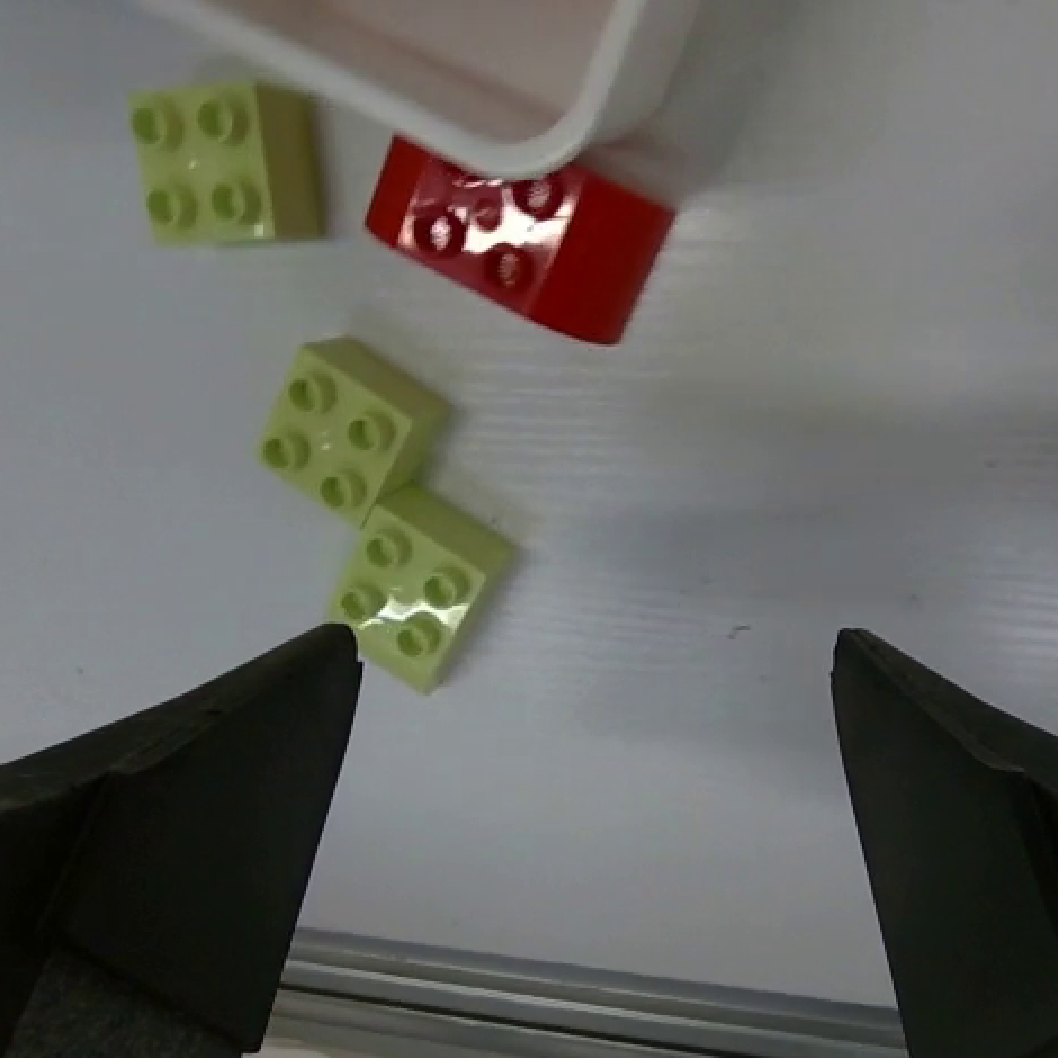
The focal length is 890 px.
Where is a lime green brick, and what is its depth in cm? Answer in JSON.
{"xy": [422, 572], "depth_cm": 20.6}
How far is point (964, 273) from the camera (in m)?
0.178
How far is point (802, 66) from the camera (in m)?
0.173
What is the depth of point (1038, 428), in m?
0.184
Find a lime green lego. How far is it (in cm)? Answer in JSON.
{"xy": [228, 147], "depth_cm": 18.5}
